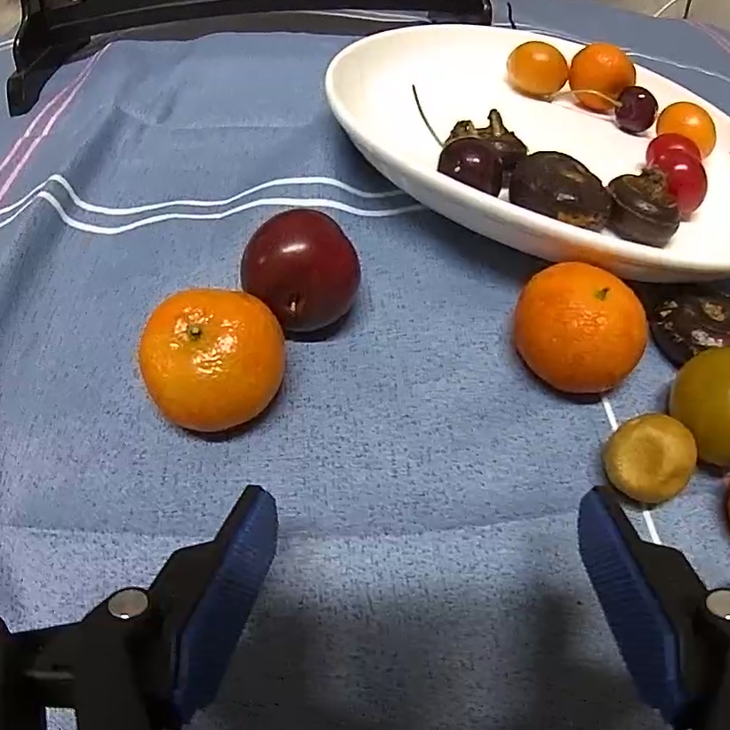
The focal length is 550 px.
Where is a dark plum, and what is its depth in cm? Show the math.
Position in the image: (300, 270)
Edge pixels: (260, 225), (346, 315)
Apparent size = sqrt((346 - 260)^2 + (315 - 225)^2) = 124 px
Real size ≈ 3.9 cm
Depth = focal length * real size / apparent size = 550 * 3.9 / 124 = 17.3 cm
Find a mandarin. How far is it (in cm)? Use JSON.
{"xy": [212, 359], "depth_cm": 13.6}
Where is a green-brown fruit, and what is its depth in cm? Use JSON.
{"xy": [725, 406], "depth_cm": 14.5}
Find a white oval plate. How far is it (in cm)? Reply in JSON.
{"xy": [398, 68], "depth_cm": 28.7}
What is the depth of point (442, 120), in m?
0.277
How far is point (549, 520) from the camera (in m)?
0.146
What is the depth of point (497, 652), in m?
0.121
